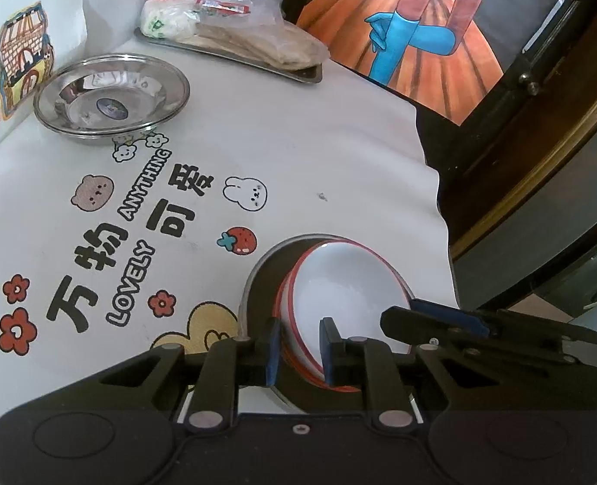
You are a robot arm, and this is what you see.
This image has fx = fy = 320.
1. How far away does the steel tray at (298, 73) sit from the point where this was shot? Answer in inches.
17.6 inches
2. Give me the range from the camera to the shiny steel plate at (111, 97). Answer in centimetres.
27.8 centimetres
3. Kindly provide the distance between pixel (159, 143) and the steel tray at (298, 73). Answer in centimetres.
26.9 centimetres
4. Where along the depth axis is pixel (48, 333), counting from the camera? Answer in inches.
6.0 inches
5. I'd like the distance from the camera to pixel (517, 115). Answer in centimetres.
82.6 centimetres
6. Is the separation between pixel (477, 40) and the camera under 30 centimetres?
No
